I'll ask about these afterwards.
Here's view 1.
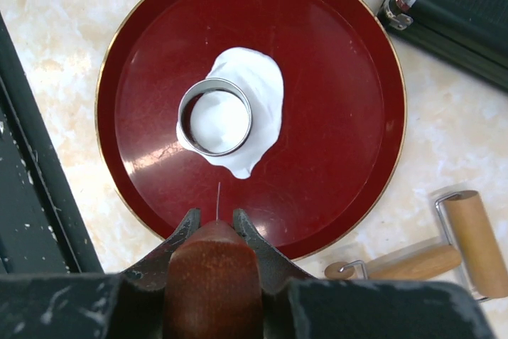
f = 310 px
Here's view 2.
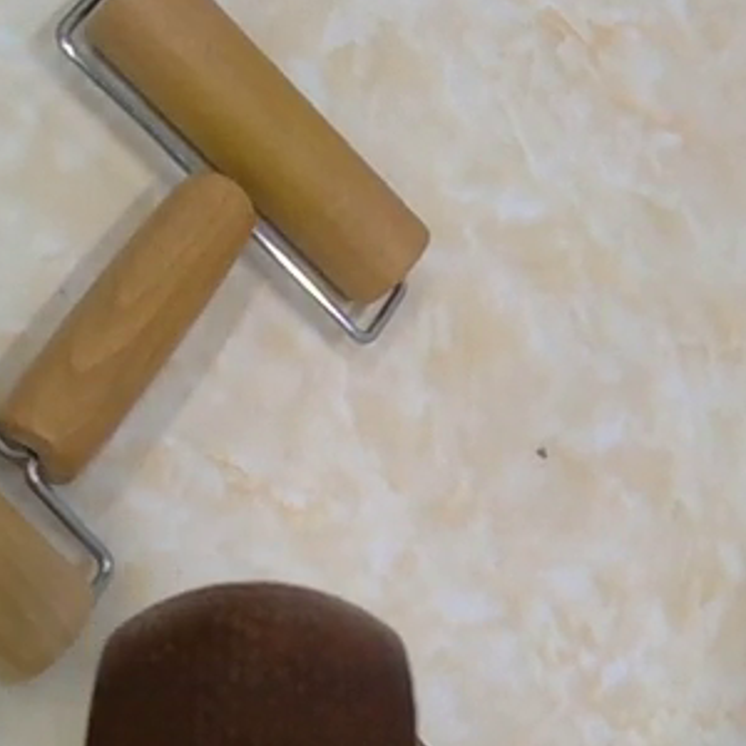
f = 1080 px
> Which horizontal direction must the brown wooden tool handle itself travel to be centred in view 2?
right
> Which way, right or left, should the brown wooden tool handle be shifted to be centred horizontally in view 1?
left
